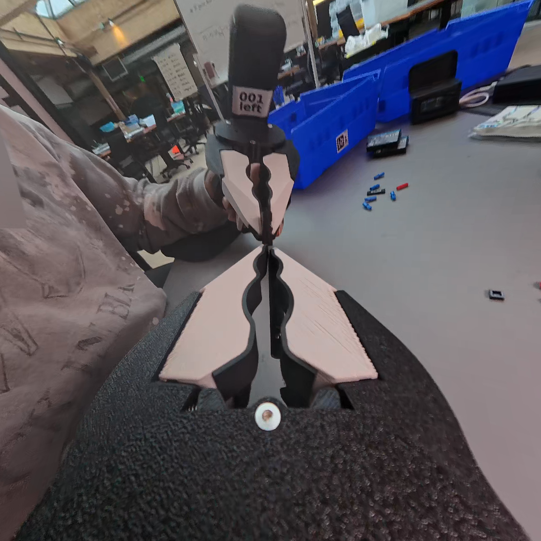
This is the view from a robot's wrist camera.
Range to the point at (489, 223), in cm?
~22.4 cm

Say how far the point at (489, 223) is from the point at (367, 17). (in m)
~4.770 m

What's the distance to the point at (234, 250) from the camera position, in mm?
~361 mm

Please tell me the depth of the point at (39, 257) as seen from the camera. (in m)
~0.201 m

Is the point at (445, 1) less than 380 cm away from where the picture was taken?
Yes

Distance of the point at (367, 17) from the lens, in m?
~3.214 m

